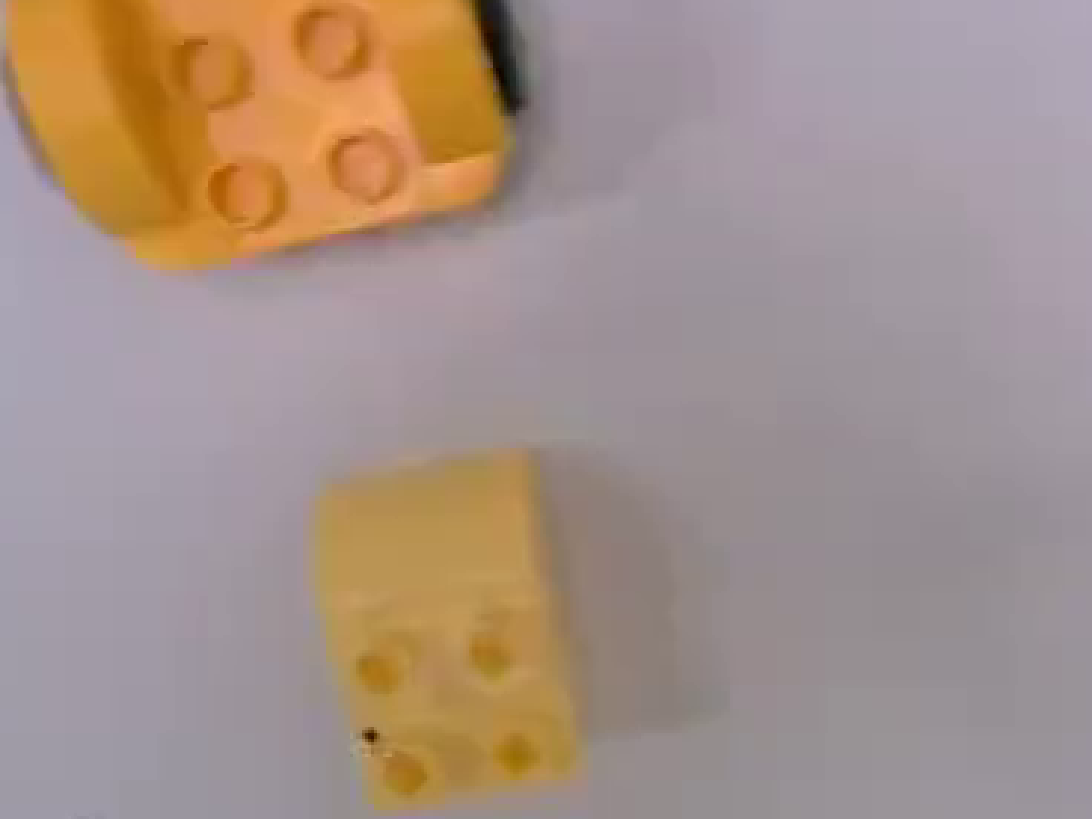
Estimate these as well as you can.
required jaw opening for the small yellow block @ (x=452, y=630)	0.032 m
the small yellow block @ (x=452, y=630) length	0.048 m
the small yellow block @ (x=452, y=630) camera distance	0.160 m
